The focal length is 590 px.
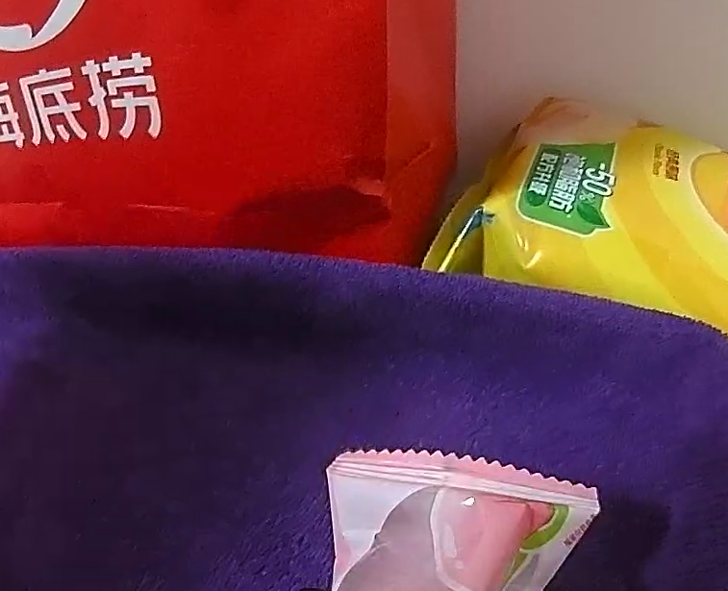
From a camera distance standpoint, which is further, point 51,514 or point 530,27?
point 530,27

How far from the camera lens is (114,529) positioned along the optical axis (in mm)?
148

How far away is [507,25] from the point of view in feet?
0.73

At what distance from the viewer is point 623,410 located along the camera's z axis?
0.14m

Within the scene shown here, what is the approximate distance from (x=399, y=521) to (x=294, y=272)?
0.302 feet

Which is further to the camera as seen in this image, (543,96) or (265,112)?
(543,96)

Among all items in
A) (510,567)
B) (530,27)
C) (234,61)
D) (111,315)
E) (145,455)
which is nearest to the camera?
(510,567)

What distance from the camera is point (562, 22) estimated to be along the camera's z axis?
214 mm

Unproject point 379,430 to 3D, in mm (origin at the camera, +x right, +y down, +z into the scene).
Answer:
(4, 37, 162)

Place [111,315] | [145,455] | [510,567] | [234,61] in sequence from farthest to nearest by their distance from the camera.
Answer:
[111,315] > [145,455] > [234,61] > [510,567]

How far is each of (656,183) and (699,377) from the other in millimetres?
74

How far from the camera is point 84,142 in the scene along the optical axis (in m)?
0.17

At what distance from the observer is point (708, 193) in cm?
17.8

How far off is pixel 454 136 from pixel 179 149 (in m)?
0.12

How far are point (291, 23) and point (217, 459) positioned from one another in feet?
0.39

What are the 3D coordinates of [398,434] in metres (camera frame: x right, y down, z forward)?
(0.009, 0.038, 0.160)

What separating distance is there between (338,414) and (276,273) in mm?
46

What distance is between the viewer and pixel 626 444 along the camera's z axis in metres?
0.14

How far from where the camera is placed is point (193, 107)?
0.15 m

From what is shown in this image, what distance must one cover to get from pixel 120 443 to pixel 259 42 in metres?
0.12

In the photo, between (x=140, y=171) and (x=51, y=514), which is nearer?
(x=51, y=514)

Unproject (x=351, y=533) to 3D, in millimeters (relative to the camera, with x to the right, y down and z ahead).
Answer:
(-3, 44, 103)

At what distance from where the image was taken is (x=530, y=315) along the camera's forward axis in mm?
159
